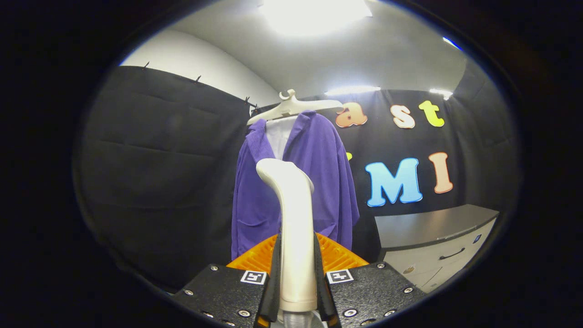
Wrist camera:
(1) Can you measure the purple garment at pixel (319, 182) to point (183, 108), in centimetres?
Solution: 103.2
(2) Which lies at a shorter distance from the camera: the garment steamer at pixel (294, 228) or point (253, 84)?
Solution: garment steamer at pixel (294, 228)
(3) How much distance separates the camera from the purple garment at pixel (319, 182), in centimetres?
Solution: 36.0
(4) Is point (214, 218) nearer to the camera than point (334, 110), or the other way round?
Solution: point (334, 110)
